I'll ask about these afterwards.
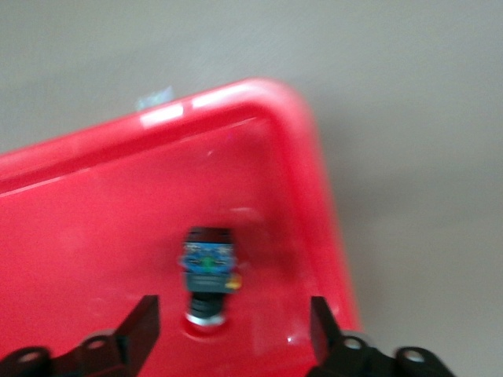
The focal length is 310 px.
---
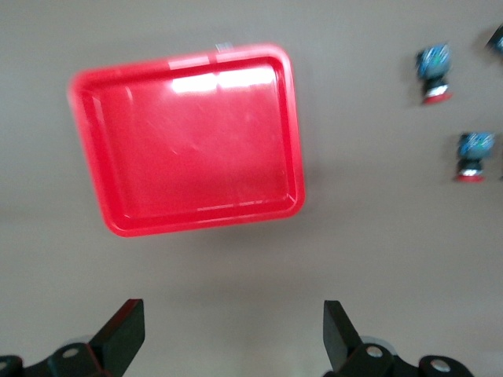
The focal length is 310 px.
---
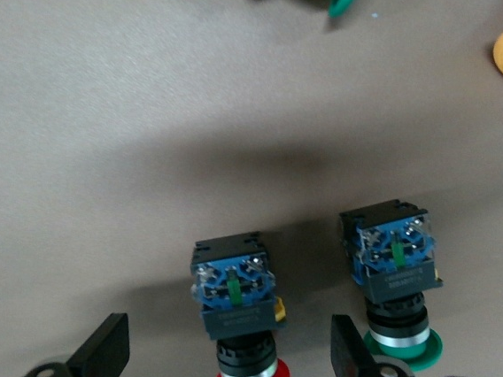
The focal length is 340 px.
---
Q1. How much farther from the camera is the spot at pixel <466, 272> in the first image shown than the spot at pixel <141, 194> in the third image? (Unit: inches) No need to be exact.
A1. 4 in.

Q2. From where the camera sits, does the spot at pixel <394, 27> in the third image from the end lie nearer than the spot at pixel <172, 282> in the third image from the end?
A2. Yep.

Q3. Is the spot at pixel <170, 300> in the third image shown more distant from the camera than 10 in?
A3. Nope.

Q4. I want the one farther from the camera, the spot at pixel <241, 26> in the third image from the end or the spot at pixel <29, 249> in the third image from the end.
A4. The spot at pixel <29, 249> in the third image from the end.

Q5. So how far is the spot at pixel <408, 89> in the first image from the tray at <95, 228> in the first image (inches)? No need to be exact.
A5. 10 in.

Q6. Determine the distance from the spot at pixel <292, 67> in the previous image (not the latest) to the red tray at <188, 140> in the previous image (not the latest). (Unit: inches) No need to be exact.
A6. 8 in.

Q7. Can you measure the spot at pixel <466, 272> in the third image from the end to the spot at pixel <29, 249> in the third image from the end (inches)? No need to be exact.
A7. 14 in.

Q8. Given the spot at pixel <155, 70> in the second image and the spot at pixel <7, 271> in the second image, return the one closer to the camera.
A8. The spot at pixel <155, 70> in the second image.

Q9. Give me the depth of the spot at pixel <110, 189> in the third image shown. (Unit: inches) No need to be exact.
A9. 7 in.

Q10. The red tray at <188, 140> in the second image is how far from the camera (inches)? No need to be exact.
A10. 20 in.

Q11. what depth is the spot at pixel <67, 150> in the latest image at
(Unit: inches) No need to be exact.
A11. 6 in.

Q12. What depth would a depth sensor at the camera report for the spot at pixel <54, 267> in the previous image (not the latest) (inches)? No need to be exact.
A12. 22 in.

